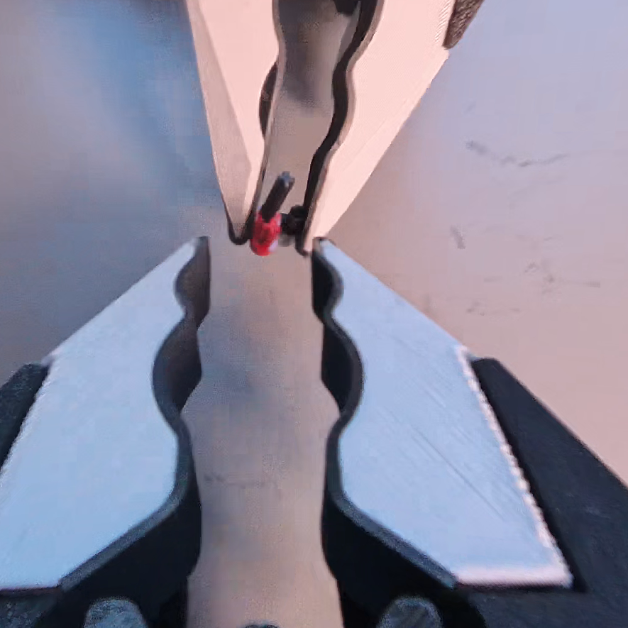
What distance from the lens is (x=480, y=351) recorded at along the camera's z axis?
0.629 feet

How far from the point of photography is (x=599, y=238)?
205 millimetres

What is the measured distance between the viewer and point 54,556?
6.3 cm

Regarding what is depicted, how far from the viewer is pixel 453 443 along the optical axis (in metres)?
0.082

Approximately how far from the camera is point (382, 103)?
151mm

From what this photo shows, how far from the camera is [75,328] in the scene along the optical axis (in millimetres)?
190

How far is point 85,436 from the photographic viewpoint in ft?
0.257

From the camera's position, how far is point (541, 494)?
0.076 metres
